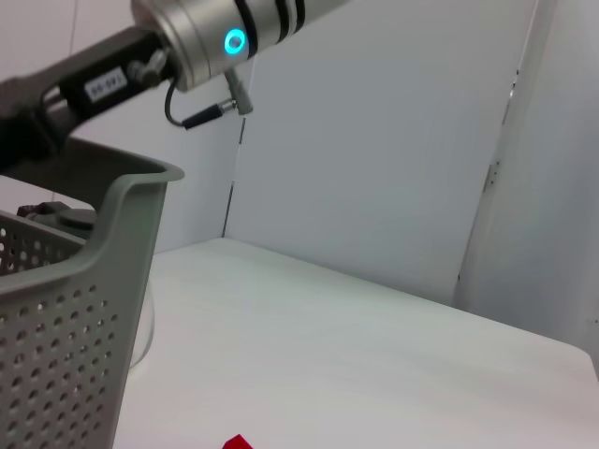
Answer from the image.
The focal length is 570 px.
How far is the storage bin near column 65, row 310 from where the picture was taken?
About 0.25 metres
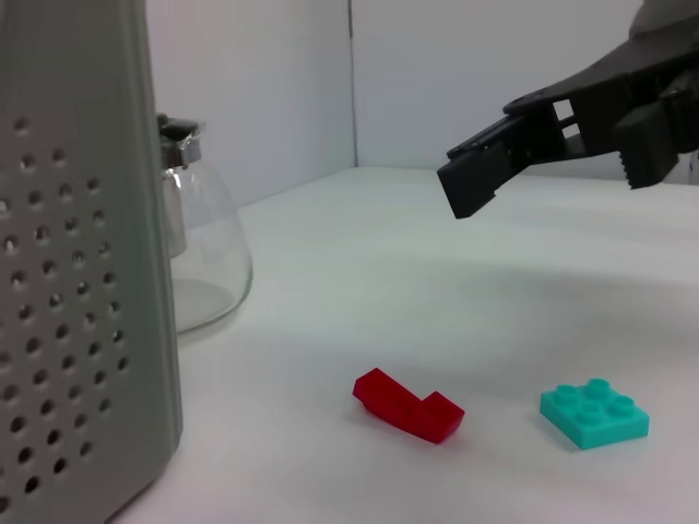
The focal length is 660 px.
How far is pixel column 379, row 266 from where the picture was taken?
About 0.50 metres
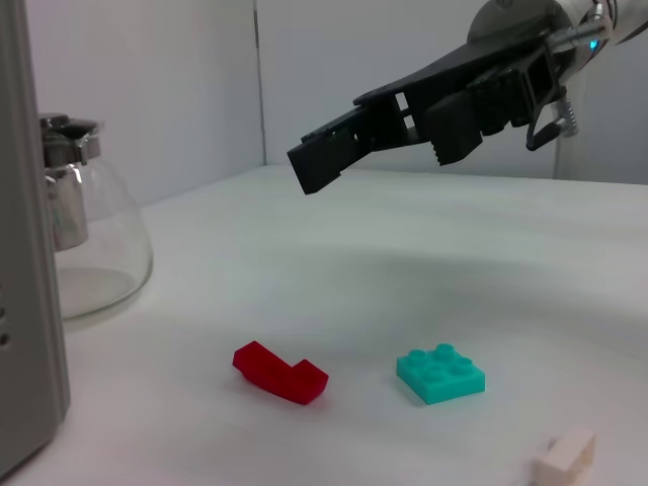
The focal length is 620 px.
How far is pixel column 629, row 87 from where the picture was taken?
About 0.73 metres
